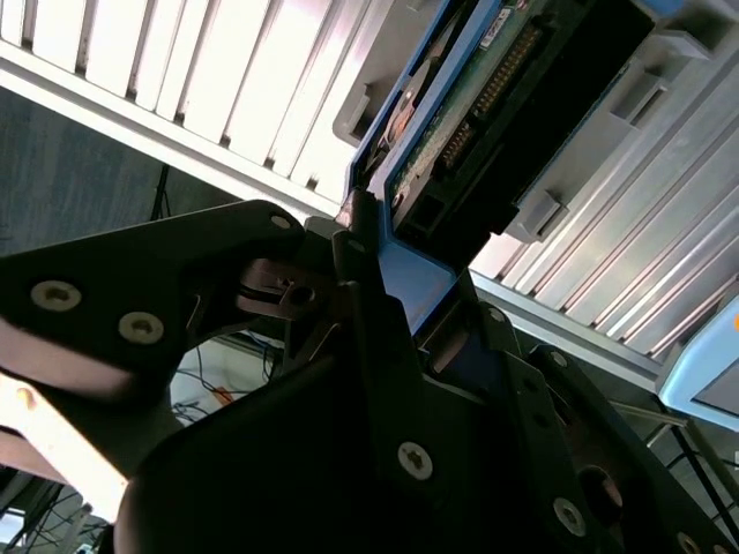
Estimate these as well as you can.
depth reading for the spot at [210, 17]	333 mm.
closer one (the spot at [200, 384], the spot at [378, 368])	The spot at [378, 368].
the spot at [672, 196] behind the spot at [75, 251] (depth)	317 mm.
the spot at [707, 95] depth from viewpoint	349 mm.
the spot at [200, 384] distance from the spot at [707, 95]	1437 mm.
depth to the spot at [260, 166]	390 mm.
